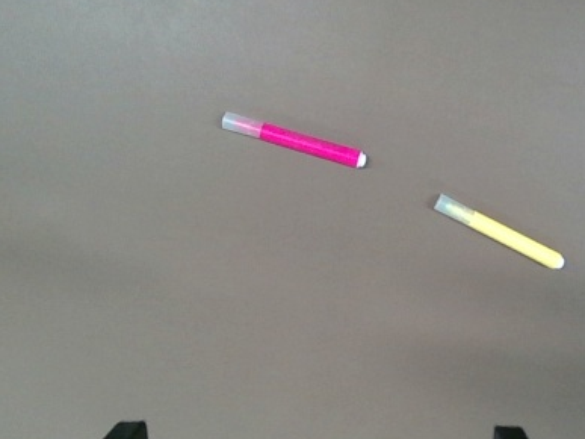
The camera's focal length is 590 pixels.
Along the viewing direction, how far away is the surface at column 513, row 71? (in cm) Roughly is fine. Close to 50 cm.
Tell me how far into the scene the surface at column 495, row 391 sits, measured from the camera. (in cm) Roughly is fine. Roughly 55 cm from the viewpoint.
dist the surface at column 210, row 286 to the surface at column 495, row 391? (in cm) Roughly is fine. Around 30 cm.
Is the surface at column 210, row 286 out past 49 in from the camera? no
